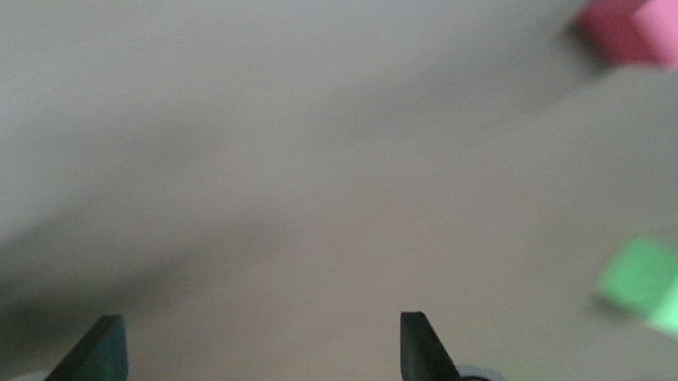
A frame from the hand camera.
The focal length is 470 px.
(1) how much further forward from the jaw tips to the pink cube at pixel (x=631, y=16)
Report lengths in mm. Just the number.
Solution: 189
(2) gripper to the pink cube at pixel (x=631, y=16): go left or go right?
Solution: right
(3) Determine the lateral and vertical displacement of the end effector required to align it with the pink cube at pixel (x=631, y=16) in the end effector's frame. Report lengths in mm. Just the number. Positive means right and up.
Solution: [259, 135]
